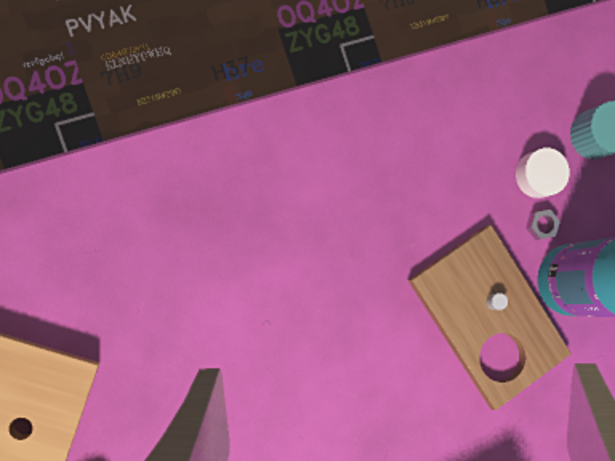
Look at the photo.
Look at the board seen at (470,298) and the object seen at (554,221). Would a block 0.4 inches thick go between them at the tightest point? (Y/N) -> Y
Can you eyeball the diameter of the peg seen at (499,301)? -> 0.4 inches
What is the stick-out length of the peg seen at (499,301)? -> 0.4 inches
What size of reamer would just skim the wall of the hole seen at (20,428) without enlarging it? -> 0.4 inches
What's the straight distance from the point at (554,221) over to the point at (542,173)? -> 1.2 inches
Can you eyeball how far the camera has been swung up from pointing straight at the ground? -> 11°
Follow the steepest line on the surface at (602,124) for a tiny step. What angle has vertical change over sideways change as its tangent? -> 0°
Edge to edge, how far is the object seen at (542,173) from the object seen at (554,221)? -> 0.3 inches
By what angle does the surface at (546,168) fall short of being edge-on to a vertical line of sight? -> 90°
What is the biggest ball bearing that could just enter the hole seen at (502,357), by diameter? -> 1.1 inches
